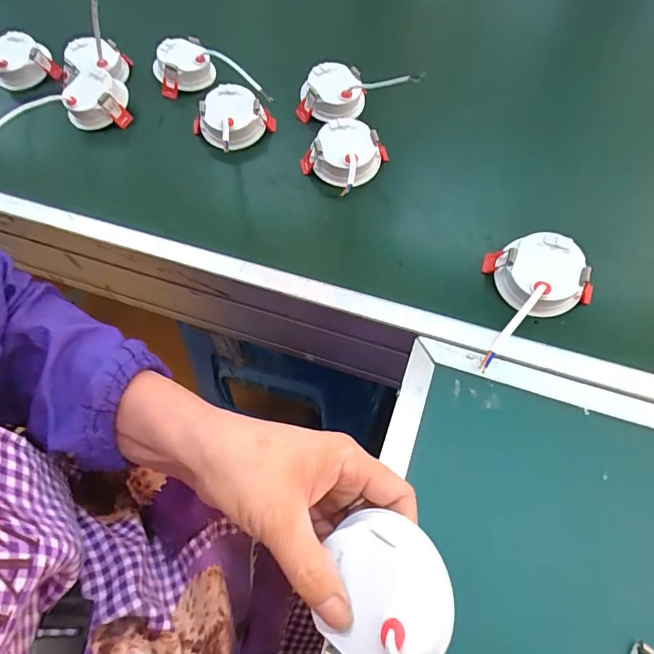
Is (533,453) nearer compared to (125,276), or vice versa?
(533,453)

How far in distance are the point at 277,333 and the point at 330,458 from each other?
24.5cm

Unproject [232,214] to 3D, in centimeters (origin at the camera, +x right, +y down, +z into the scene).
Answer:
(-11.5, -13.7, 54.5)

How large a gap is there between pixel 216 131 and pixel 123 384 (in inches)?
12.90

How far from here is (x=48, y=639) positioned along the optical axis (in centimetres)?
23.3

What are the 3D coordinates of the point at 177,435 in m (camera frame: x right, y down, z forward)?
(-0.077, 0.056, 0.231)

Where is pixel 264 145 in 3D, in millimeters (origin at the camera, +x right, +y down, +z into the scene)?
(-70, -205, 506)

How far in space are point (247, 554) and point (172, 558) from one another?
61 mm

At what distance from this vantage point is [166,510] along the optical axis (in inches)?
13.02

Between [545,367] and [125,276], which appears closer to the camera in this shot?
[545,367]

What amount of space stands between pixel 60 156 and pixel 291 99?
0.961 feet

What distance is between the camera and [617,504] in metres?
0.296

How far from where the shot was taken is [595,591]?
0.273 m

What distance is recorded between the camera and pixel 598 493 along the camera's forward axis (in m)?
0.299

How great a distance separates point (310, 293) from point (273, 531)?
21.6 centimetres

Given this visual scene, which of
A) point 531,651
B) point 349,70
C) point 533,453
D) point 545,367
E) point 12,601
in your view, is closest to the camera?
point 12,601

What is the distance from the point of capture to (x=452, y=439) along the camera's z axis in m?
0.331

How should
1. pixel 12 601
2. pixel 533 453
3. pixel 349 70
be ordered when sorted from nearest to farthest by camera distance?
1. pixel 12 601
2. pixel 533 453
3. pixel 349 70

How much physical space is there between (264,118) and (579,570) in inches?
19.41

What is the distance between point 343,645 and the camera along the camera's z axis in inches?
8.06

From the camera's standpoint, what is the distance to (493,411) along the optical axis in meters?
0.330

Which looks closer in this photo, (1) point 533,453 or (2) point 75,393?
(2) point 75,393

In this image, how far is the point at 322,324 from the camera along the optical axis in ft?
1.326
